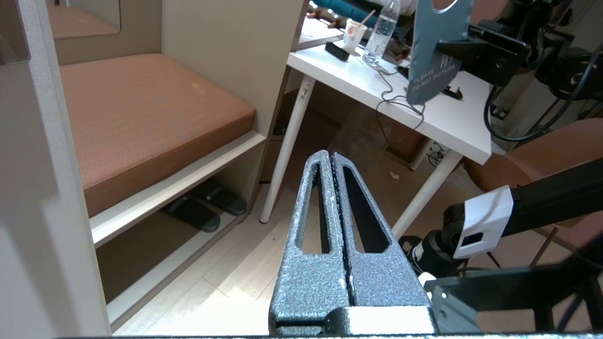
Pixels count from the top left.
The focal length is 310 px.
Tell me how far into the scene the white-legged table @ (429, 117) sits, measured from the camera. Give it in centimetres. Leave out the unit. 80
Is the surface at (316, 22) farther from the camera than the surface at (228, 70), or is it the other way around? surface at (316, 22)
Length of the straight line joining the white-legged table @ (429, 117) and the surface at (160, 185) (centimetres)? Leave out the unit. 71
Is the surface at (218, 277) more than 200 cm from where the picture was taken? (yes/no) no
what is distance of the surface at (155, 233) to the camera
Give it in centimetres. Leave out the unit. 107
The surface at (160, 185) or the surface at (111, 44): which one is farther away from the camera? surface at (111, 44)
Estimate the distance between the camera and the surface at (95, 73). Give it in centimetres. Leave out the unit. 90
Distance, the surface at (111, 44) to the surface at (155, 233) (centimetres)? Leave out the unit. 63
